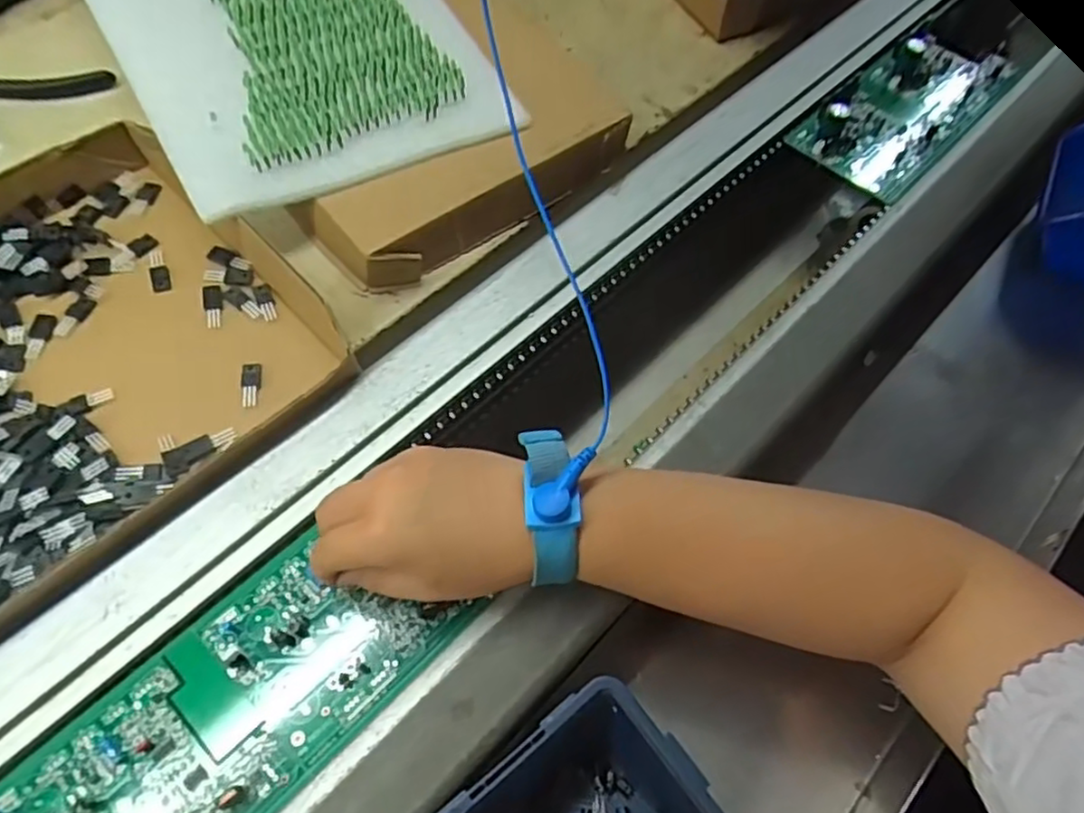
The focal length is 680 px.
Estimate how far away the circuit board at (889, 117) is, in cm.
51.5
